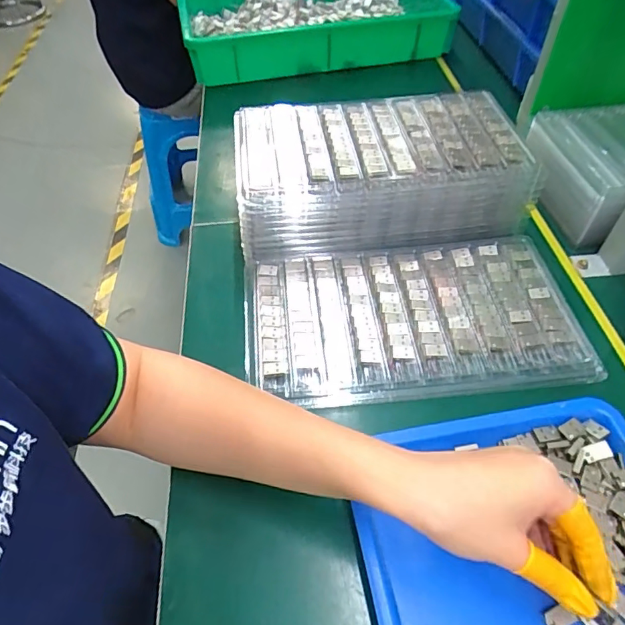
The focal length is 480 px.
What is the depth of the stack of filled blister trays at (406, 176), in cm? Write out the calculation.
Edge pixels: (236, 197), (538, 166)
Actual size ≈ 32.9 cm
Size in the image = √((538 − 236)² + (197 − 166)²) = 304 px
Distance from the camera = focal length × actual size / size in the image = 480 × 32.9 / 304 = 51.9 cm
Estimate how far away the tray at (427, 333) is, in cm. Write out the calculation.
Edge pixels: (247, 340), (570, 308)
Actual size ≈ 29.8 cm
Size in the image = √((570 − 247)² + (340 − 308)²) = 325 px
Distance from the camera = focal length × actual size / size in the image = 480 × 29.8 / 325 = 44.0 cm
